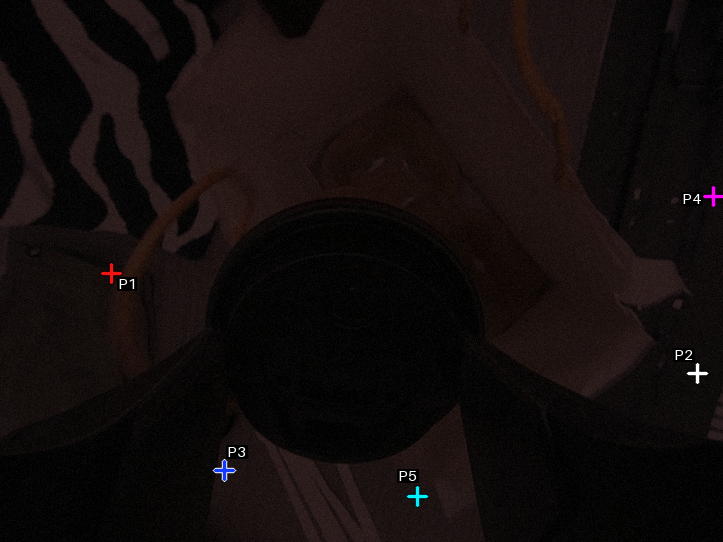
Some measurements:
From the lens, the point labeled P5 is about 48 cm away.
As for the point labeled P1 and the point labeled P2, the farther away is the point labeled P1.
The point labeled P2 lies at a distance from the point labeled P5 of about 28 cm.
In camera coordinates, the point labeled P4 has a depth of 39 cm.
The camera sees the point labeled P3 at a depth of 56 cm.
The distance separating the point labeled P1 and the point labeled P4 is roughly 60 cm.
